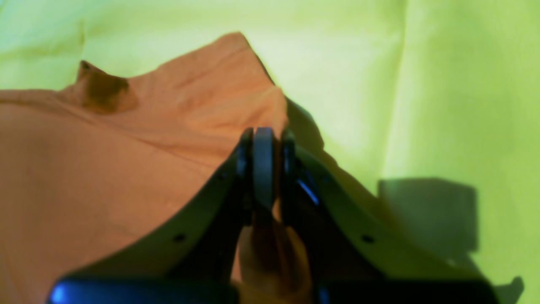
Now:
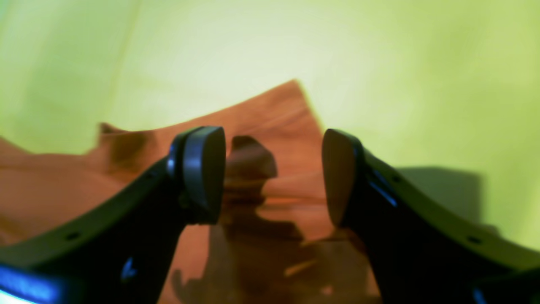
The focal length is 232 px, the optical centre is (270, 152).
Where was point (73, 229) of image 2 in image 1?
on the gripper
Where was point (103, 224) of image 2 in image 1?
on the gripper
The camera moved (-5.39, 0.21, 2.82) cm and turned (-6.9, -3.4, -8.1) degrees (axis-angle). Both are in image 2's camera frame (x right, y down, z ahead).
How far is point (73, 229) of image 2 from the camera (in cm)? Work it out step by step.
In image 1: it moves with the camera, so can't triangulate
Estimated depth ≈ 5.3 cm
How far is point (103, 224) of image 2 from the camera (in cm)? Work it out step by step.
In image 1: it moves with the camera, so can't triangulate
Estimated depth ≈ 5.5 cm
